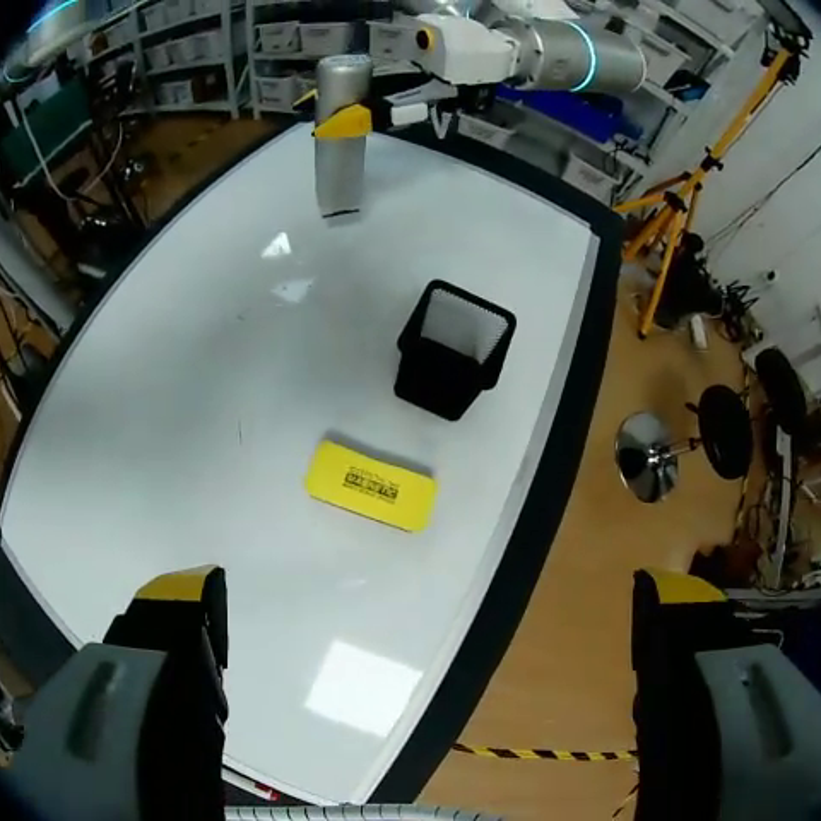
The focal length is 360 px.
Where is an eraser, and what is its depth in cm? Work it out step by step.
Location: (368, 481)
Edge pixels: (310, 465), (433, 508)
Span in the image = sqrt((433 - 310)^2 + (508 - 465)^2) = 130 px
Physical span ≈ 11.0 cm
Depth = focal length * physical span / span in the image = 360 * 11.0 / 130 = 30.5 cm
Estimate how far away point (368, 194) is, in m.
0.436
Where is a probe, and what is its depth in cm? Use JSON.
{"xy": [339, 177], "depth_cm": 29.5}
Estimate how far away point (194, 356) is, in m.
0.326
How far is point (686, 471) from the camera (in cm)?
134.8
